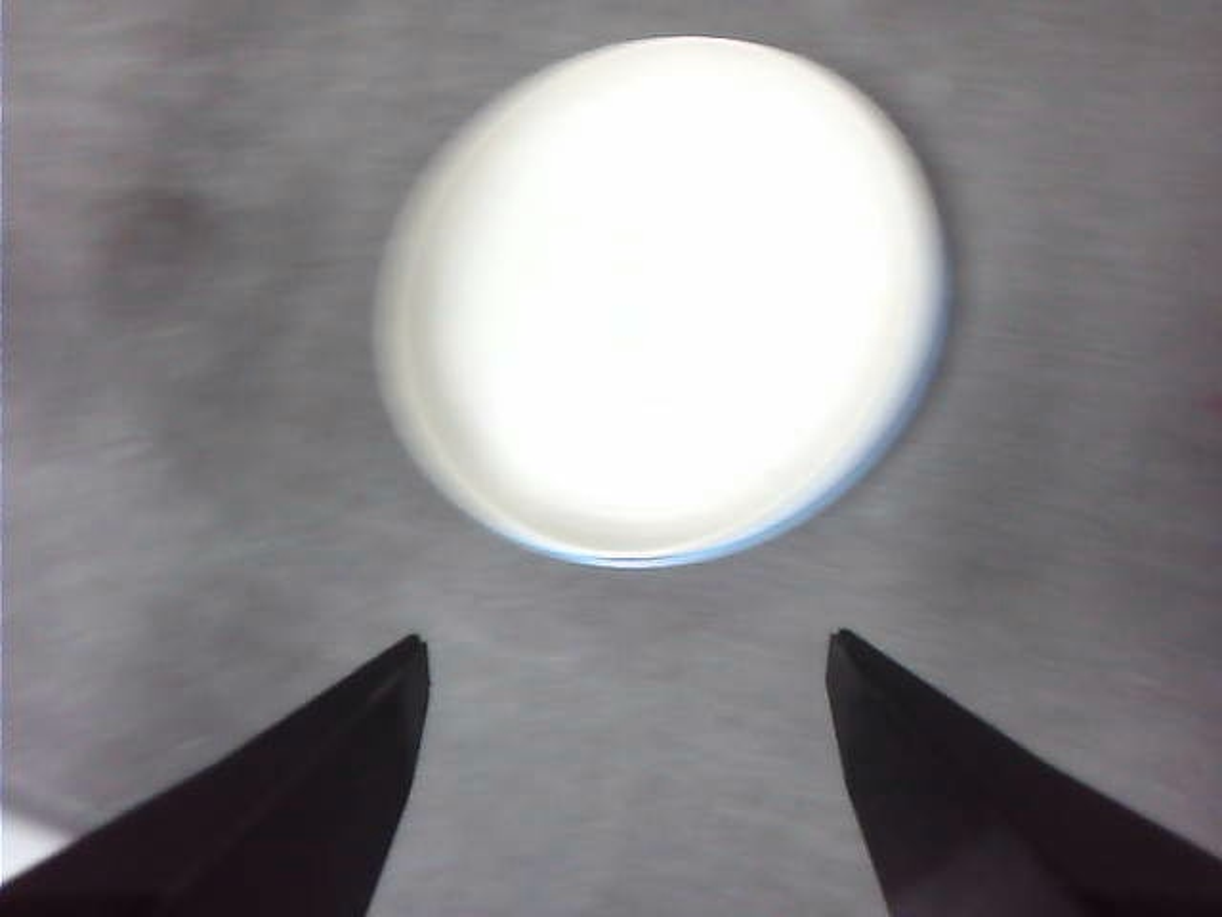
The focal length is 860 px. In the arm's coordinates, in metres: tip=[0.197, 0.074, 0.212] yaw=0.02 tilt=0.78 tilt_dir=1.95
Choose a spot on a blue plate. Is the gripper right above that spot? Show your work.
Blue plate: pixel (631, 556)
Spot straight below the gripper: (807, 725)
Error right in the image: about -0.055 m
Error up in the image: about 0.056 m
Image right, in the arm's axes = (cos(yaw), sin(yaw)) = (cos(0.02), sin(0.02)) = (1.000, 0.020)
Image up, in the arm's axes = (-sin(yaw), cos(yaw)) = (-0.020, 1.000)
Move = error right * image right + error up * image up = -0.055 * (1.000, 0.020) + 0.056 * (-0.020, 1.000) = (-0.056, 0.055) m
Target = tip + move = (0.197, 0.074) + (-0.056, 0.055) = (0.141, 0.129) m
Length of the move = sqrt((-0.056)^2 + 0.055^2) = 0.078 m
Lined up (within 0.02 m)? 0.078 >= 0.02, so no
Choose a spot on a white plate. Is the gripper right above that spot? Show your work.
White plate: pixel (661, 298)
Spot straight below the gripper: (807, 725)
Error right in the image: about -0.045 m
Error up in the image: about 0.163 m
Image right, in the arm's axes = (cos(yaw), sin(yaw)) = (cos(0.02), sin(0.02)) = (1.000, 0.020)
Image up, in the arm's axes = (-sin(yaw), cos(yaw)) = (-0.020, 1.000)
Move = error right * image right + error up * image up = -0.045 * (1.000, 0.020) + 0.163 * (-0.020, 1.000) = (-0.048, 0.162) m
Target = tip + move = (0.197, 0.074) + (-0.048, 0.162) = (0.149, 0.236) m
Length of the move = sqrt((-0.048)^2 + 0.162^2) = 0.169 m
Lined up (within 0.02 m)? 0.169 >= 0.02, so no
